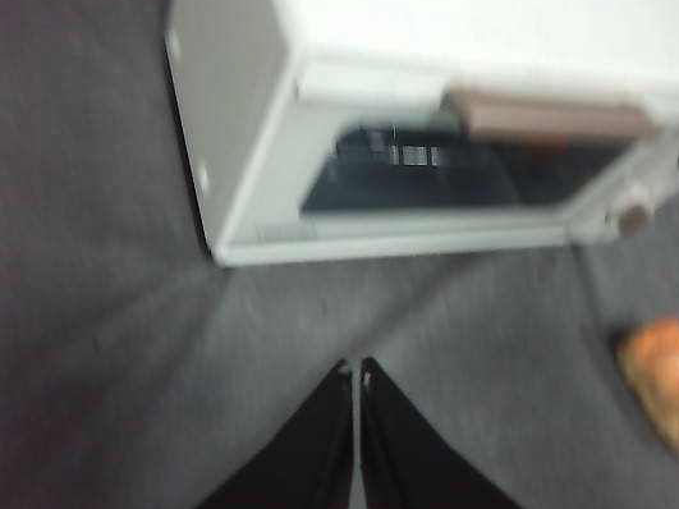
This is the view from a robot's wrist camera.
Q: By how much does the camera's distance to the spot at x=304, y=187 exceed its distance to the oven located at x=450, y=97, in centimetres? Number only.
A: 4.4
Q: Please tell me the depth of the spot at x=329, y=123 as seen from the camera. Use centimetres. Number only.
A: 27.3
Q: At what distance from the camera does the spot at x=572, y=406 appear, in centimetres? Number only.
A: 43.7
Q: What distance separates the spot at x=377, y=271 from the camera, in centimetres? Number only.
A: 44.0
